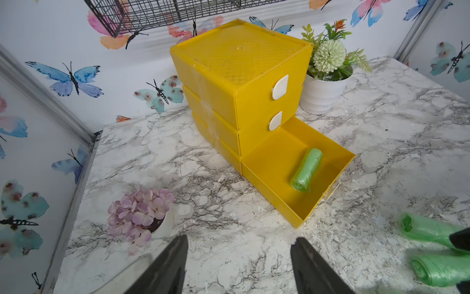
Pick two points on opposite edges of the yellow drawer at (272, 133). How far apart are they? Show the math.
Physical size ≈ 42.8 cm
Opposite edges: (229, 22), (306, 218)
Apparent size = √((306 − 229)² + (218 − 22)²) = 211 px
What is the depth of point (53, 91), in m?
0.429
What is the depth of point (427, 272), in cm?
25.0
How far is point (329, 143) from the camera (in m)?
0.376
